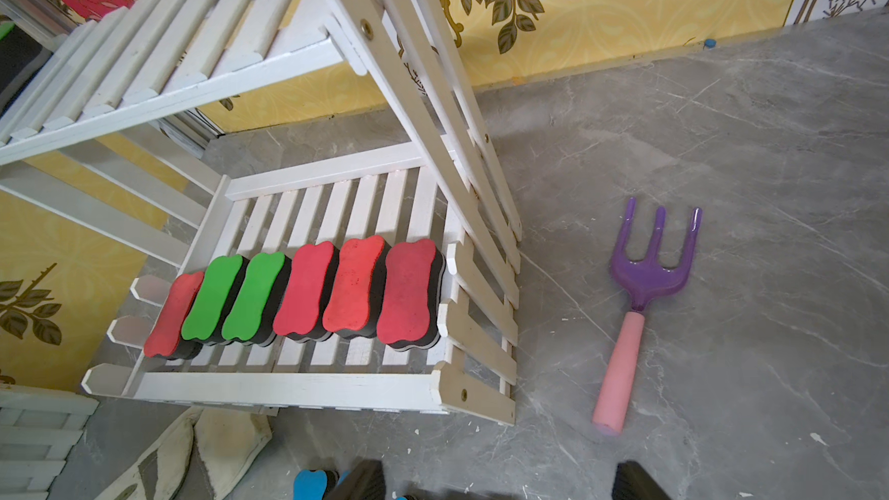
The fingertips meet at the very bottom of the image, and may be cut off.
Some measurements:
The left/right displacement of the purple garden fork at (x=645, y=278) relative to the tool tip is 0.15 metres right.
Aligning the TCP with the pink handle requires a shift to the right.
The along-axis distance from the fingertips to the pink handle works out to 0.17 metres.
For the fingertips to be even with the purple garden fork, the arm must advance 0.24 metres.
